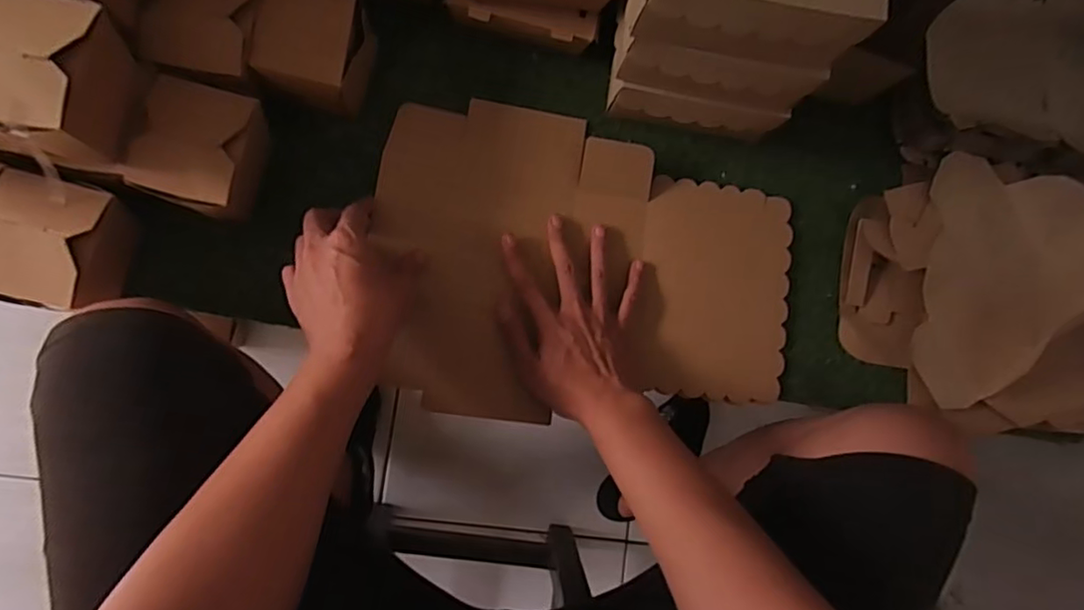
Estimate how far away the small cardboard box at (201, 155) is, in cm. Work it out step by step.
Endpoints: (129, 141), (258, 185)
Actual size ~ 11.6 cm
Size in the image = sqrt((258 - 129)**2 + (185 - 141)**2) = 136 px
Focal length ~ 610 px
Depth = focal length * actual size / size in the image = 610 * 11.6 / 136 = 52.0 cm
